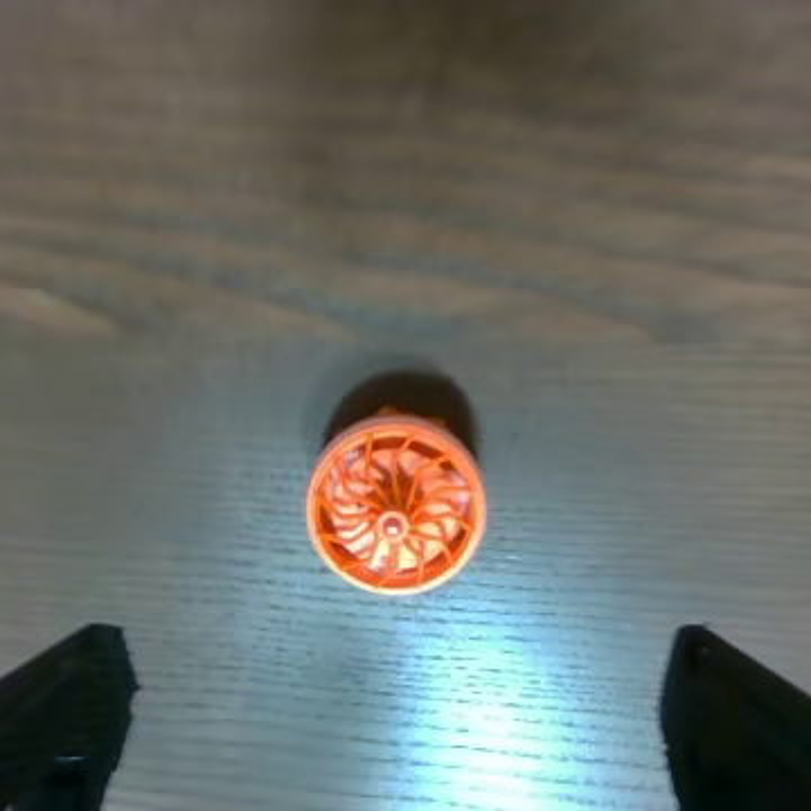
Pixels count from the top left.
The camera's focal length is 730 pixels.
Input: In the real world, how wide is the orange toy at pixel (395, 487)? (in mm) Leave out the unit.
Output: 50
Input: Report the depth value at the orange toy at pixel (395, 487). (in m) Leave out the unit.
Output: 0.203
